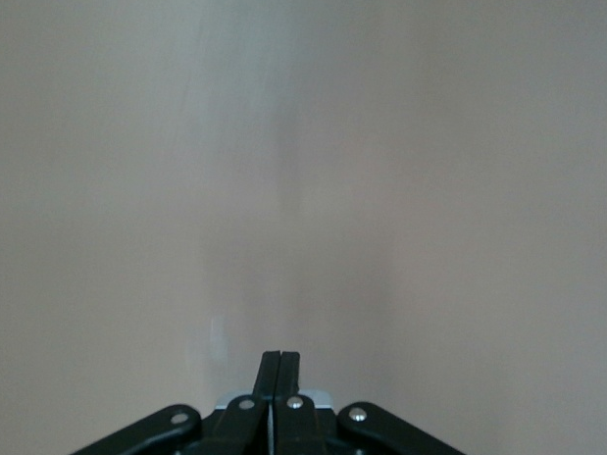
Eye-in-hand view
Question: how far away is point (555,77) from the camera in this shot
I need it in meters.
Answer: around 0.285 m

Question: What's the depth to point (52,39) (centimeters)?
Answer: around 24.8 cm

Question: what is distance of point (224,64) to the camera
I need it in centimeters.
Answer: around 26.0 cm

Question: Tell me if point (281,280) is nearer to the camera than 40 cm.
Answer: yes

